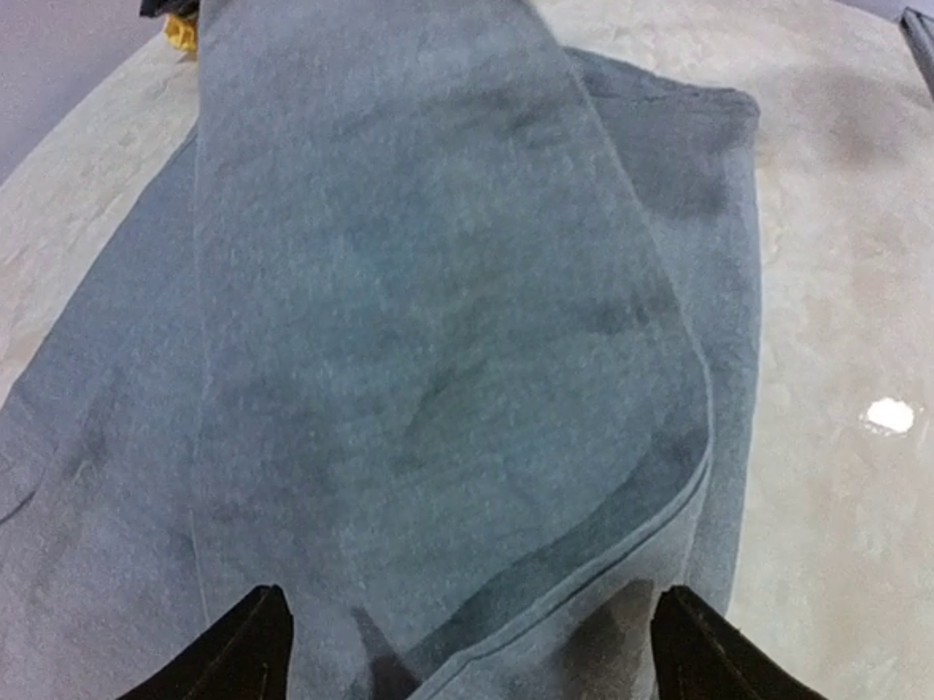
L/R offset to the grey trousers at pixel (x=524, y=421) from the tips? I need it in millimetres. 17 to the right
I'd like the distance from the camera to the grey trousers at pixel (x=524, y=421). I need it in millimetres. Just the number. 172
